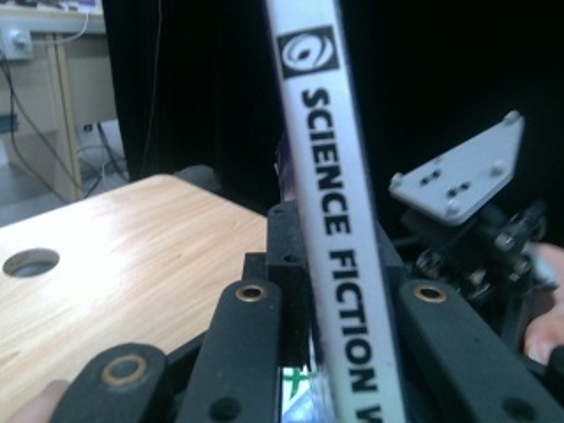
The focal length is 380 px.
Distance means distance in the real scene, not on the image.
What's the length of the vector from the point at (529,110) to the point at (177,265)? Answer: They're about 83.0 cm apart.
Which one is less deep in the scene, the point at (249,178) or the point at (531,124)? Answer: The point at (531,124) is in front.
Is the point at (110,305) more distant from the camera than 80 cm? Answer yes or no. Answer: No
Depth reading at the point at (7,237)? Answer: I'd estimate 41.9 cm.
Could you estimate how far the point at (529,110) is from the camera? Answer: Close to 83.8 cm.
From the camera's point of view, which is nearer: the point at (177,265) or the point at (445,333)? Answer: Going with the point at (445,333).
